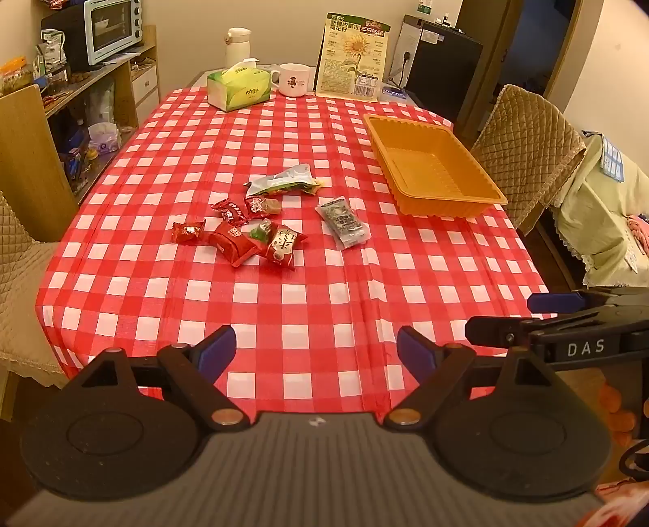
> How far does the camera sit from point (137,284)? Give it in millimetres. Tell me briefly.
The distance between the lens and point (137,284) is 329 mm.
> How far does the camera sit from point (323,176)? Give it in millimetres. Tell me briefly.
The distance between the lens and point (323,176) is 517 mm.
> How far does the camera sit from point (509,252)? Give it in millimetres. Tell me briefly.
The distance between the lens and point (509,252) is 473 mm.
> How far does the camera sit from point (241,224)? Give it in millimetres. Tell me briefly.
The distance between the lens and point (241,224) is 413 mm.
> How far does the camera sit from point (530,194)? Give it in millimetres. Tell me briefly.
The distance between the lens and point (530,194) is 838 mm.
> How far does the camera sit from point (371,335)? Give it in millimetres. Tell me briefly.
The distance between the lens and point (371,335) is 326 mm.
